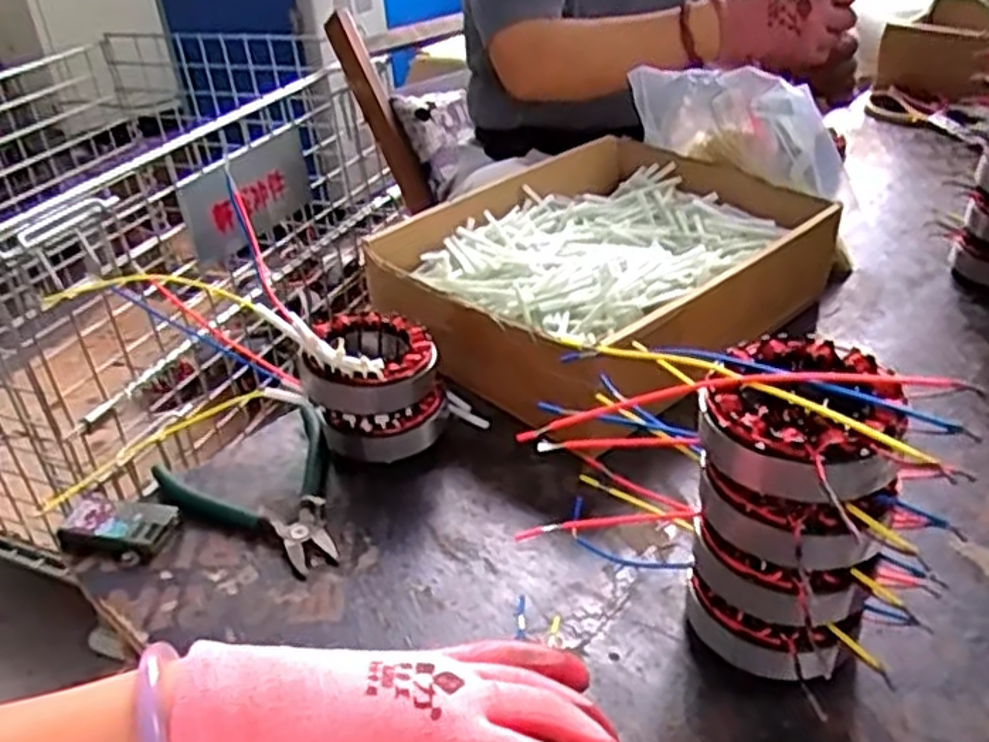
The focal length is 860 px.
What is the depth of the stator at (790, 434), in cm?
38.5
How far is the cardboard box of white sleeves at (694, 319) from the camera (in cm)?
71.1
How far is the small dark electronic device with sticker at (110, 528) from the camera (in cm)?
54.5
